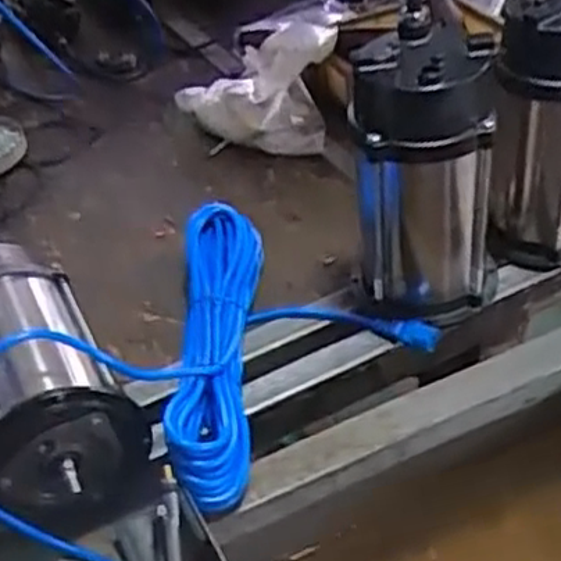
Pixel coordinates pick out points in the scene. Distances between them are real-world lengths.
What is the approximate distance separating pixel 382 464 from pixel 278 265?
289mm

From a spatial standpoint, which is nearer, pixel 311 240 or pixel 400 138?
pixel 400 138

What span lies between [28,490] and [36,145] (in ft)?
1.89

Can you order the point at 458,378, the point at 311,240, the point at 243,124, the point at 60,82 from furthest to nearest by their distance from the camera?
1. the point at 60,82
2. the point at 243,124
3. the point at 311,240
4. the point at 458,378

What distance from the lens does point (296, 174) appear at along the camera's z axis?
3.403ft

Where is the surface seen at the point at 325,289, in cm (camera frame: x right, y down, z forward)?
(4.7, 1.0, 92.2)

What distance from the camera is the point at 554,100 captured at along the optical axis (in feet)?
2.59

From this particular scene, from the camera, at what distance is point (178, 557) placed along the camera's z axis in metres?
0.66

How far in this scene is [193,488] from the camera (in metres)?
0.67

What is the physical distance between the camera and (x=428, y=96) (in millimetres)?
705

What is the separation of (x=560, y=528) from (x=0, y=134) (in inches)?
32.20

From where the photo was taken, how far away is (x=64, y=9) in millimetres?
1337

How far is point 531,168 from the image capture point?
0.86 m

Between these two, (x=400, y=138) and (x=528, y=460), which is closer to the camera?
(x=400, y=138)

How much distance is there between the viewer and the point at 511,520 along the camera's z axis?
33.36 inches

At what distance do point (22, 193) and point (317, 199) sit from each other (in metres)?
0.35

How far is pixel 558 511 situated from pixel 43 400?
0.50m

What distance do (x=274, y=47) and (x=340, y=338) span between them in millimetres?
421

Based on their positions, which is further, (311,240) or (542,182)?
(311,240)

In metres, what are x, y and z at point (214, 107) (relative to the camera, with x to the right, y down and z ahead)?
(-0.084, -0.219, 1.127)

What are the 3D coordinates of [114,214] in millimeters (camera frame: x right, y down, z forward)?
(-196, -78, 1035)

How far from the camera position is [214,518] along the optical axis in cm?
70.0

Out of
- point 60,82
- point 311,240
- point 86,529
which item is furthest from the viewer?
point 60,82
